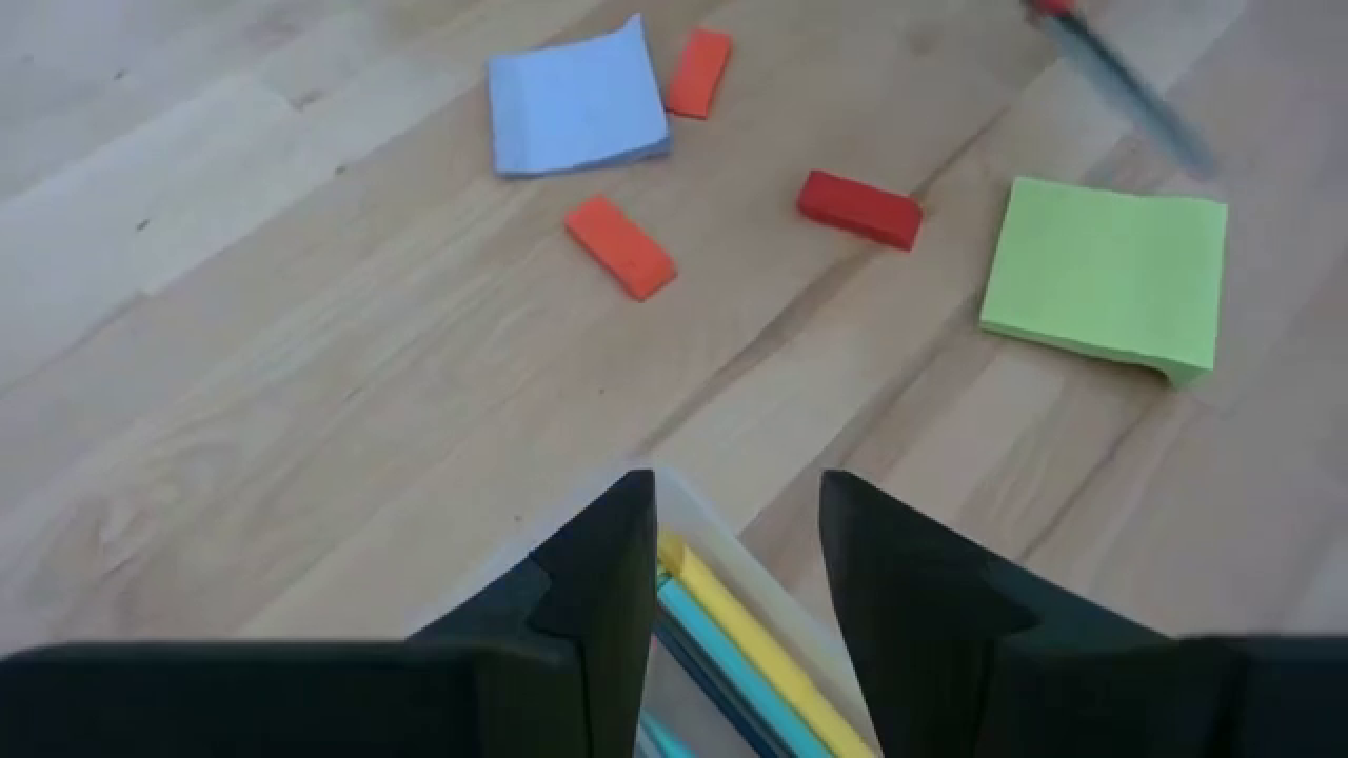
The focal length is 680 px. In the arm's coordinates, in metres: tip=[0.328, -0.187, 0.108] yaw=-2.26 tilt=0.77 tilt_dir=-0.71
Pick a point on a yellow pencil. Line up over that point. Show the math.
Yellow pencil: at (681, 561)
Going straight down, the gripper lands at: (710, 593)
Gap right in the picture: about -0.008 m
Gap up in the picture: about 0.010 m
Picture right, in the arm's axes = (cos(yaw), sin(yaw)) = (cos(-2.26), sin(-2.26)) = (-0.636, -0.772)
Picture up, in the arm's axes = (-sin(yaw), cos(yaw)) = (0.772, -0.636)
Move = gap right * picture right + gap up * picture up = -0.008 * (-0.636, -0.772) + 0.010 * (0.772, -0.636) = (0.013, 0.000) m
Goal = tip + move = (0.328, -0.187) + (0.013, 0.000) = (0.341, -0.187) m
Length of the move = sqrt(0.013^2 + 0.000^2) = 0.013 m
Lined up before moving (within 0.02 m)? 0.013 < 0.02, so yes
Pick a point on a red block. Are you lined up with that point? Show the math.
Red block: at (845, 203)
Going straight down, the gripper lands at: (710, 593)
Gap right in the picture: about 0.060 m
Gap up in the picture: about 0.154 m
Picture right, in the arm's axes = (cos(yaw), sin(yaw)) = (cos(-2.26), sin(-2.26)) = (-0.636, -0.772)
Picture up, in the arm's axes = (-sin(yaw), cos(yaw)) = (0.772, -0.636)
Move = gap right * picture right + gap up * picture up = 0.060 * (-0.636, -0.772) + 0.154 * (0.772, -0.636) = (0.081, -0.144) m
Goal = tip + move = (0.328, -0.187) + (0.081, -0.144) = (0.409, -0.331) m
Length of the move = sqrt(0.081^2 + (-0.144)^2) = 0.165 m
Lined up (within 0.02 m)? 0.165 >= 0.02, so no
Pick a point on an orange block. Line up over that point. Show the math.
Orange block: at (605, 232)
Going straight down, the gripper lands at: (710, 593)
Gap right in the picture: about -0.038 m
Gap up in the picture: about 0.141 m
Picture right, in the arm's axes = (cos(yaw), sin(yaw)) = (cos(-2.26), sin(-2.26)) = (-0.636, -0.772)
Picture up, in the arm's axes = (-sin(yaw), cos(yaw)) = (0.772, -0.636)
Move = gap right * picture right + gap up * picture up = -0.038 * (-0.636, -0.772) + 0.141 * (0.772, -0.636) = (0.133, -0.060) m
Goal = tip + move = (0.328, -0.187) + (0.133, -0.060) = (0.461, -0.247) m
Length of the move = sqrt(0.133^2 + (-0.060)^2) = 0.146 m
Lined up before moving (within 0.02 m)? 0.146 >= 0.02, so no
